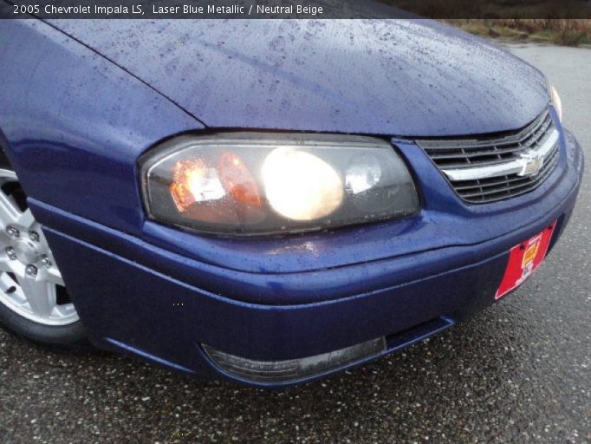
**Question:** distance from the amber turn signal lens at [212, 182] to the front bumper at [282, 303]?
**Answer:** 0.25 meters

